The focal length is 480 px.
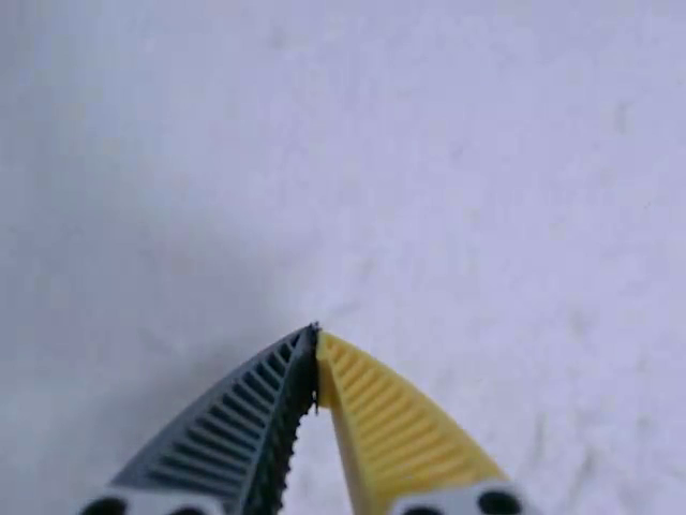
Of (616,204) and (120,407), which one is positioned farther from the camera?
(616,204)

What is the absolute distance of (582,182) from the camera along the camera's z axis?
16.6 cm

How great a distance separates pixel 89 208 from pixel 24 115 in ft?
0.11

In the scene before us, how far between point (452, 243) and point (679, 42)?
120 millimetres

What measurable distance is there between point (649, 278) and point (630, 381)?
3.5 cm

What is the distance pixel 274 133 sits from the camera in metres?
0.15

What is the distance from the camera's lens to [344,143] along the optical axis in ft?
0.51

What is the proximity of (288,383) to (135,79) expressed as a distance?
10.8 centimetres

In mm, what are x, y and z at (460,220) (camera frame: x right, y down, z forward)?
(38, -13, 158)

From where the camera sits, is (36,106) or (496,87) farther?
(496,87)

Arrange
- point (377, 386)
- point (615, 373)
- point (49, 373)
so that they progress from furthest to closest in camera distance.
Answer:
point (615, 373)
point (49, 373)
point (377, 386)

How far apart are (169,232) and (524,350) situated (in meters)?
0.12

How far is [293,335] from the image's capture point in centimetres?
12.1

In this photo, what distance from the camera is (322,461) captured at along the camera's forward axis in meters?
0.14

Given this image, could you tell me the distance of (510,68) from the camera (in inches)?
6.63

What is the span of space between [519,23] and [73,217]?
161 millimetres

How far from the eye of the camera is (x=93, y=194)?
0.14 metres

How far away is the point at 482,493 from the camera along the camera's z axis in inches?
3.03

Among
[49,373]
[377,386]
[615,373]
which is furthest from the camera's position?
[615,373]

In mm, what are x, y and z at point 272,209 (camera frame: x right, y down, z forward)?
(-22, -15, 151)

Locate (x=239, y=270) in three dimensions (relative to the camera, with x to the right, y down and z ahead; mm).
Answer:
(-31, 4, 147)

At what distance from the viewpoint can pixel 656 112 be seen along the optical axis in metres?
0.17

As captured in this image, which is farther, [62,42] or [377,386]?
[62,42]
